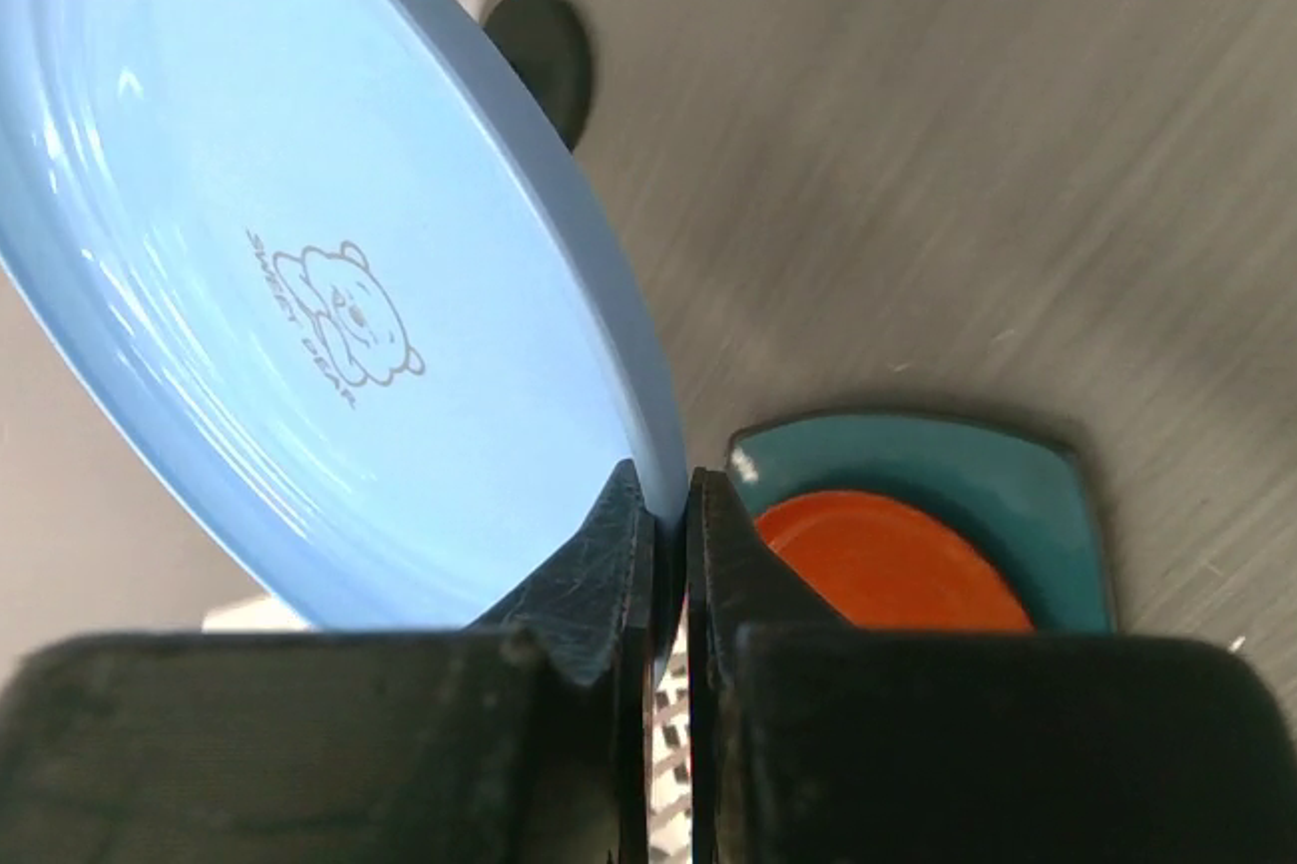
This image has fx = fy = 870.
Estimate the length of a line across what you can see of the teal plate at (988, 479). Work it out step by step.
True size ≈ 15.6 cm
Opposite edges: (765, 425), (1104, 560)
Size in the image = √((1104 − 765)² + (560 − 425)²) = 365 px
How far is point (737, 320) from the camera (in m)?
0.446
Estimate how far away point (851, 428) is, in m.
0.381
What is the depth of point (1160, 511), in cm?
31.9
